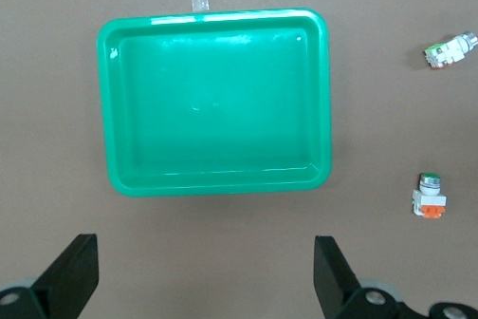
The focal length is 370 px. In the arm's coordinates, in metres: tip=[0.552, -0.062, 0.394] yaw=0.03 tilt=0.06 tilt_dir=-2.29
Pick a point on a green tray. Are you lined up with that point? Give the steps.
Green tray: at (215, 107)
Where the gripper would land: (234, 111)
Error right in the image ≈ -0.028 m
Error up in the image ≈ 0.006 m
Image right, in the arm's axes = (cos(yaw), sin(yaw)) = (cos(0.03), sin(0.03)) = (1.000, 0.030)
Image up, in the arm's axes = (-sin(yaw), cos(yaw)) = (-0.030, 1.000)
Move = error right × image right + error up × image up = -0.028 × (1.000, 0.030) + 0.006 × (-0.030, 1.000) = (-0.028, 0.005) m
Target = tip + move = (0.552, -0.062) + (-0.028, 0.005) = (0.524, -0.057) m
Distance to move = √((-0.028)² + 0.005²) = 0.028 m
Lined up (within 0.02 m)? 0.028 ≥ 0.02, so no
